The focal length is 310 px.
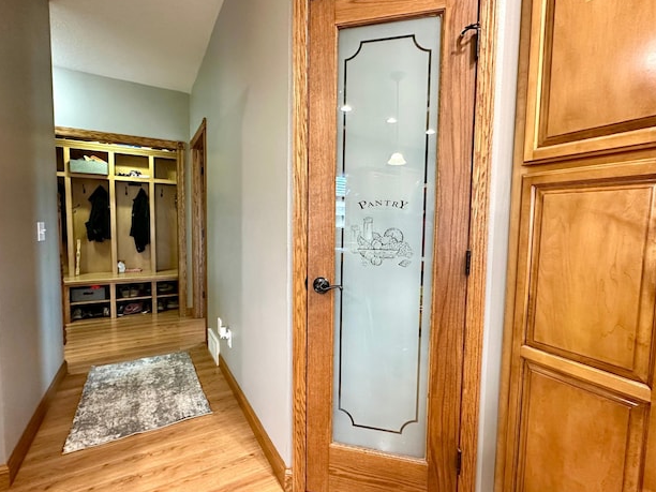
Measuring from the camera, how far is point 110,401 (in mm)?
2170

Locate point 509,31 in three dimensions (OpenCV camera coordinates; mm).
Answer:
(625, -739, 1090)

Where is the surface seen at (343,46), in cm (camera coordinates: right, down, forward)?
(6, -83, 130)

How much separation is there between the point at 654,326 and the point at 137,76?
462 cm

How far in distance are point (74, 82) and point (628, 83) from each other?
4.62 metres

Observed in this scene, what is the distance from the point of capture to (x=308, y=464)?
1442 mm

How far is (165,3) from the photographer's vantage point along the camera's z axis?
2373 mm

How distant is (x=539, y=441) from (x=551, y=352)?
31 centimetres

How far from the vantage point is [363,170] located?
133 centimetres

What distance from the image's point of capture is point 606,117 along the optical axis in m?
0.89

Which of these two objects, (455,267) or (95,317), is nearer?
(455,267)

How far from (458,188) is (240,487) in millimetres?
1672

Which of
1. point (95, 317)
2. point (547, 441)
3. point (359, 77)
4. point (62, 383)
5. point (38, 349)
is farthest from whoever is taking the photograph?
point (95, 317)

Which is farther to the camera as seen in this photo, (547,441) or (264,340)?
(264,340)

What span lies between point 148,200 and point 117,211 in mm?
428

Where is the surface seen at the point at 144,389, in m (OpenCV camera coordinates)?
(-1.37, 1.07, 2.32)

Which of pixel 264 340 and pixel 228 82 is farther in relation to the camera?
pixel 228 82

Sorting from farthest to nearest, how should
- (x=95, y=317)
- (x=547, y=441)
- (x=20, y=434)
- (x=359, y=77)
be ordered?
(x=95, y=317) > (x=20, y=434) > (x=359, y=77) > (x=547, y=441)

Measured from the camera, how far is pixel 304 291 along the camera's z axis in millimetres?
1376

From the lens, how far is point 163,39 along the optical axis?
2839 millimetres

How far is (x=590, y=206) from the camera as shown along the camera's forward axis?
0.93 m

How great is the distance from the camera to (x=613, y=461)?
0.90 m

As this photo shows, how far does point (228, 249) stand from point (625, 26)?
2.25m
